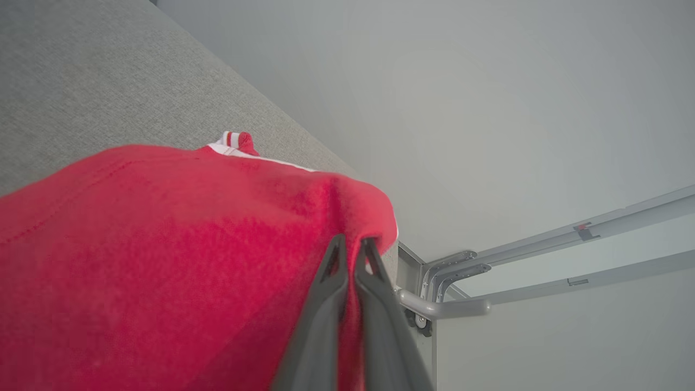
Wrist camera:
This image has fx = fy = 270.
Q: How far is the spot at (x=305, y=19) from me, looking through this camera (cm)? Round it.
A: Relative to the camera, the spot at (x=305, y=19) sits at a depth of 44cm.
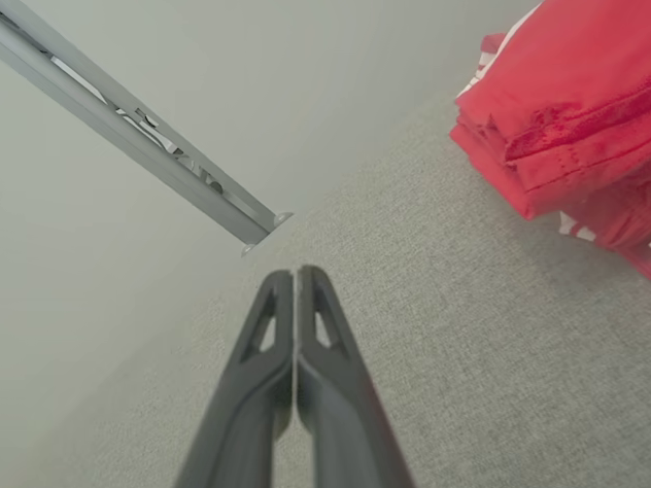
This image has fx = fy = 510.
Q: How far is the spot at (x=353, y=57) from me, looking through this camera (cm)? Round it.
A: Relative to the camera, the spot at (x=353, y=57) sits at a depth of 66cm.
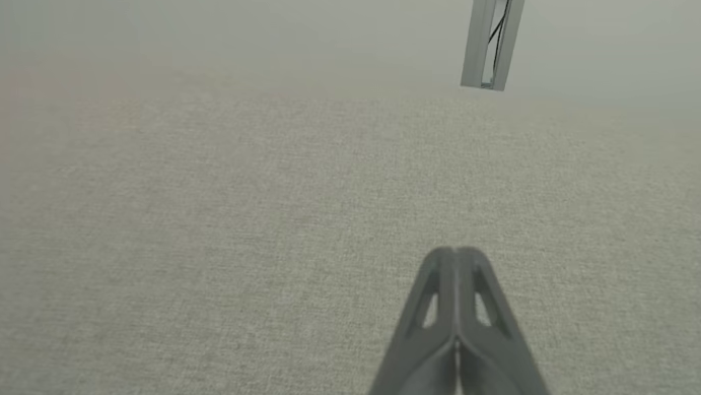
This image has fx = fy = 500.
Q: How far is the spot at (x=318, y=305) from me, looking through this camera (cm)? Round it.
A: Relative to the camera, the spot at (x=318, y=305) sits at a depth of 21cm.
